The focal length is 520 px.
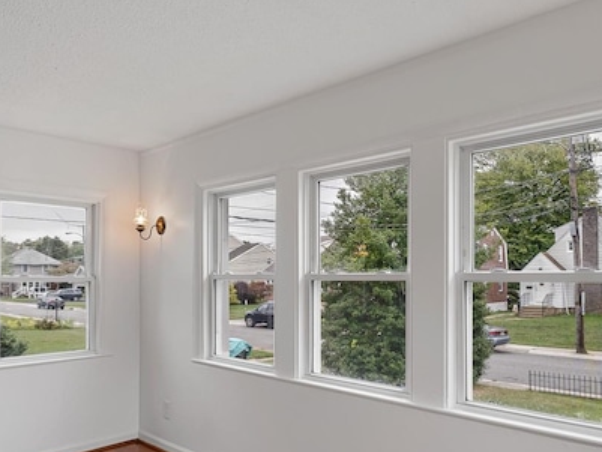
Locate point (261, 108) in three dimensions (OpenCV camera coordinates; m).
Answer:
(-0.26, -0.77, 3.53)

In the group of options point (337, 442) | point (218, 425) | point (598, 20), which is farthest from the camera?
point (218, 425)

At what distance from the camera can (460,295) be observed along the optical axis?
253cm

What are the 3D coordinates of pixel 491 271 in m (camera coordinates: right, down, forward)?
(0.90, 0.22, 2.47)

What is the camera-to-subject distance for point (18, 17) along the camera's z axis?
2.31 meters

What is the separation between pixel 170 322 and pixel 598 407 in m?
3.13

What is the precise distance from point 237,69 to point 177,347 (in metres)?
2.30

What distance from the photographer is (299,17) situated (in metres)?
2.32

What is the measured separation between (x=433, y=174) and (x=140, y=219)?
270cm

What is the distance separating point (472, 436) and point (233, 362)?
1897mm

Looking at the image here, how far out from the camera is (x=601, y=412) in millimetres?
2113

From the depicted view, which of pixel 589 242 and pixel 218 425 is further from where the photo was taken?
pixel 218 425

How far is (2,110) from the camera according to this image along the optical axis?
350cm

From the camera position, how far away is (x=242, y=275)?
12.4ft

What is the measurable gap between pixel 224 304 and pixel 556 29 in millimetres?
2756

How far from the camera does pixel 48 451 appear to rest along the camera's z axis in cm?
389

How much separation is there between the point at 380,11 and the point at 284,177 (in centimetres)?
133

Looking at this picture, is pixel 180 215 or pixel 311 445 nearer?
pixel 311 445

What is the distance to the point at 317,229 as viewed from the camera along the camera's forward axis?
329 cm

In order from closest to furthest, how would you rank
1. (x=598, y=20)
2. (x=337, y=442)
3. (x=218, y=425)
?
(x=598, y=20) → (x=337, y=442) → (x=218, y=425)

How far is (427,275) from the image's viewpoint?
8.51 feet

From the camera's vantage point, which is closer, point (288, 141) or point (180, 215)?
point (288, 141)

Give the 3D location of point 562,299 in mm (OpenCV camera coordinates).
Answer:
(1142, 325, 2275)
